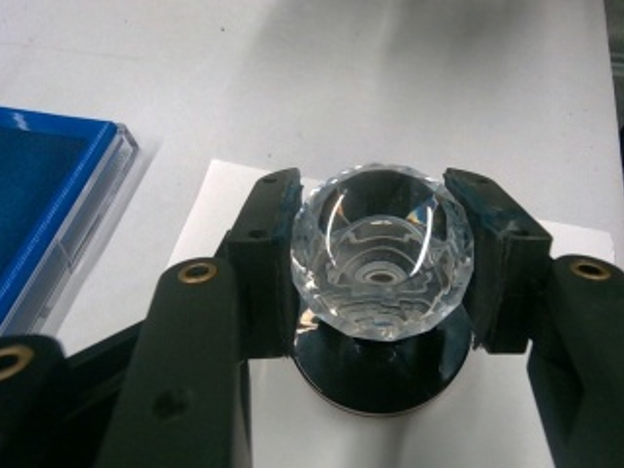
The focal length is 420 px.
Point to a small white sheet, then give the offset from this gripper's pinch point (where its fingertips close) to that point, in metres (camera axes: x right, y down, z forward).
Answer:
[233,190], offset (-0.044, -0.012, 0.057)

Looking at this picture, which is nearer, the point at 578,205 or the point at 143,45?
the point at 578,205

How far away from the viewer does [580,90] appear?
16.9 centimetres

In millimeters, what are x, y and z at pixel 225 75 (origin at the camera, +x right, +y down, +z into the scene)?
(-39, -72, 194)

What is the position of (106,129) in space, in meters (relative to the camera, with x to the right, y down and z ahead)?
(-0.076, -0.039, 0.164)

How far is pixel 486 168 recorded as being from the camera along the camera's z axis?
155 millimetres

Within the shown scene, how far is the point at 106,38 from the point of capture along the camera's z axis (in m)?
0.22

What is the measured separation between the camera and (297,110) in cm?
18.0

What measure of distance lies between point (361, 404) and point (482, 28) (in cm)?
18.0

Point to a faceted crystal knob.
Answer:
[383,252]

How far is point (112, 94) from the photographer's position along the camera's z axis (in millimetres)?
196

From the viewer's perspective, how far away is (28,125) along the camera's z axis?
171 millimetres

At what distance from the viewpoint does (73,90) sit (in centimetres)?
20.0

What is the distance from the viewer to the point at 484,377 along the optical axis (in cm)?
12.1

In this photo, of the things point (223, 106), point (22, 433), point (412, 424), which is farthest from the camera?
point (223, 106)

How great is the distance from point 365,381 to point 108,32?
0.21m

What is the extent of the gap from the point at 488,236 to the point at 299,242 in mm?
38

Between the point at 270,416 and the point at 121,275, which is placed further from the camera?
the point at 121,275

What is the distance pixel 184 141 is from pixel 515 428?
0.515 feet
